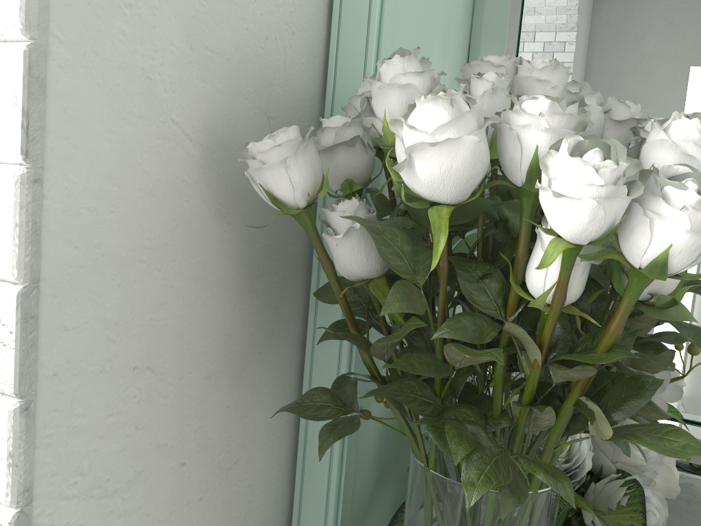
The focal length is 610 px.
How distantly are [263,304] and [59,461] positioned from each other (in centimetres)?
25

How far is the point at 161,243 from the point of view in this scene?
0.44 meters

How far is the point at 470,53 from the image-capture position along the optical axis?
100 centimetres

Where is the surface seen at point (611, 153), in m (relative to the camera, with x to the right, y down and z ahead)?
(0.14, -0.05, 0.33)

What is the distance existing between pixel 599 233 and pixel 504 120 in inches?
4.0

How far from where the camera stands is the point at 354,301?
55cm

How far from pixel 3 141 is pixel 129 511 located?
28 cm

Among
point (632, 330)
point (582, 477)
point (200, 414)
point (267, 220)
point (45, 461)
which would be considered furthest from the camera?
point (582, 477)

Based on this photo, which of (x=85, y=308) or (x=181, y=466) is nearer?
(x=85, y=308)

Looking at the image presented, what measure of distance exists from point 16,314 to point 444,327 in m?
0.26

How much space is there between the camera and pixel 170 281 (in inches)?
18.0

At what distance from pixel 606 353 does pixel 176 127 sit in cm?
34

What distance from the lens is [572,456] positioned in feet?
2.25

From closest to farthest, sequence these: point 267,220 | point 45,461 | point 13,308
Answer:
point 13,308, point 45,461, point 267,220

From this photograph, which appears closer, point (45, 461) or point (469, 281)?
point (45, 461)

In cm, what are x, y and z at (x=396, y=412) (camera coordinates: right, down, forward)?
(4, 14, 49)

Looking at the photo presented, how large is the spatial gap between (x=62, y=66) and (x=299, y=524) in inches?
22.1

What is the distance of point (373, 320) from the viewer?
0.54 metres

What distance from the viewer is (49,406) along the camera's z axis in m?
0.37

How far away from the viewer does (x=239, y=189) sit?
53 cm

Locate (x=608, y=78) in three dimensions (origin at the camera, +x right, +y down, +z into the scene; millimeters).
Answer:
(400, -246, 938)

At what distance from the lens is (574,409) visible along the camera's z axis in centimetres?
44

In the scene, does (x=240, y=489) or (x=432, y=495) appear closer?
(x=432, y=495)
